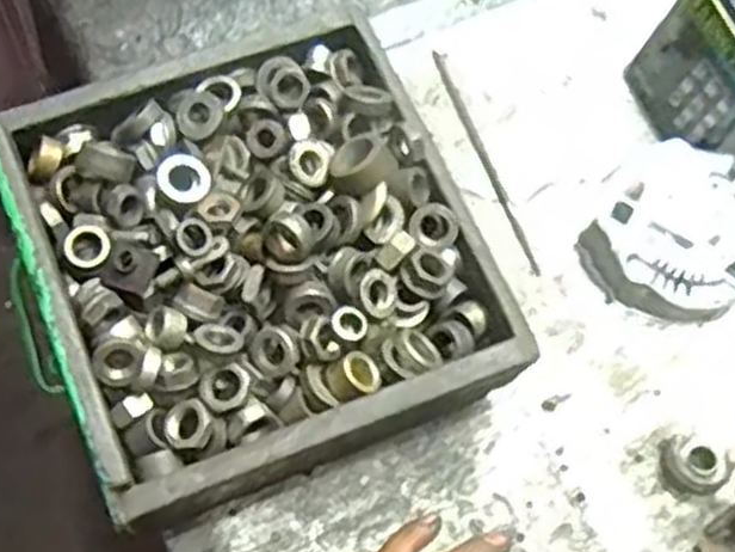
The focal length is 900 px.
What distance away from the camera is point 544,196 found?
0.64 meters

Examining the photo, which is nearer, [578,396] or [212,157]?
[212,157]

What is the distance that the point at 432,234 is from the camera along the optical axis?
53.8 cm

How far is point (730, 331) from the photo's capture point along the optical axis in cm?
63.0

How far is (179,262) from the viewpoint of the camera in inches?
19.67

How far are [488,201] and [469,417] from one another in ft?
0.50

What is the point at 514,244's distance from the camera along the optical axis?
631 millimetres

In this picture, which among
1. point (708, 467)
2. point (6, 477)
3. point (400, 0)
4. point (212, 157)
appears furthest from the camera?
point (6, 477)

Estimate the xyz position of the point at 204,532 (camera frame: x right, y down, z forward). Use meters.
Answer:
(-0.101, 0.156, 0.543)

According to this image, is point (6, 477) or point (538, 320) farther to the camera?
point (6, 477)

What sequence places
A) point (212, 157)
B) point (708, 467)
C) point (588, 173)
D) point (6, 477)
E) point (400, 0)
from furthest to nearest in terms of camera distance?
point (6, 477) > point (400, 0) > point (588, 173) > point (708, 467) > point (212, 157)

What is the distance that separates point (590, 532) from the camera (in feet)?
1.89

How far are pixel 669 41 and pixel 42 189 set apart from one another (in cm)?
42.4

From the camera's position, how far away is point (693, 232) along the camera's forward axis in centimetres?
61.0

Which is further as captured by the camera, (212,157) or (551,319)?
(551,319)

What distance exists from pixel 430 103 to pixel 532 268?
14.1cm

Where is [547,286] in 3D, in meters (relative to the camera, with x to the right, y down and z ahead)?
(0.116, 0.006, 0.624)

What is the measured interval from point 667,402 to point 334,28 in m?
0.32

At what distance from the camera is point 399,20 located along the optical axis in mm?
683

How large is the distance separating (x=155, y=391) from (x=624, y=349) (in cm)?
31.4

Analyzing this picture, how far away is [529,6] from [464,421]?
1.066 ft

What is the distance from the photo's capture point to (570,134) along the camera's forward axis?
0.67 m

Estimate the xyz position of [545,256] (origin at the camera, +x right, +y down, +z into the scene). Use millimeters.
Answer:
(117, -14, 630)
